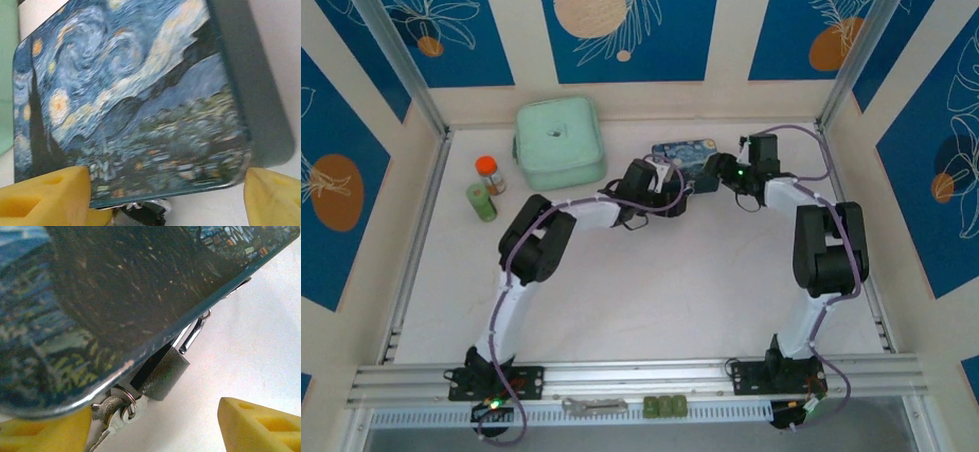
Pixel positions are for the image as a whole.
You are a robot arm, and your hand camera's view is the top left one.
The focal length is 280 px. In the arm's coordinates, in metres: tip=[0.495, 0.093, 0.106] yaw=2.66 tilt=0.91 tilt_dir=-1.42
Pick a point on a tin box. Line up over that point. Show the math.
Tin box: pixel (130, 75)
Where the gripper would land: (192, 176)
Offset right in the picture ≈ -0.034 m
Offset up in the picture ≈ 0.045 m
Picture right, in the arm's axes = (cos(yaw), sin(yaw)) = (cos(2.66), sin(2.66)) = (-0.886, 0.463)
Picture up, in the arm's axes = (-sin(yaw), cos(yaw)) = (-0.463, -0.886)
Move = offset right × picture right + offset up × picture up = -0.034 × (-0.886, 0.463) + 0.045 × (-0.463, -0.886) = (0.009, -0.056) m
Target = tip + move = (0.495, 0.093) + (0.009, -0.056) = (0.504, 0.037) m
Length of the move = √(0.009² + (-0.056)²) = 0.057 m
Lined up already (within 0.02 m)? 0.057 ≥ 0.02, so no
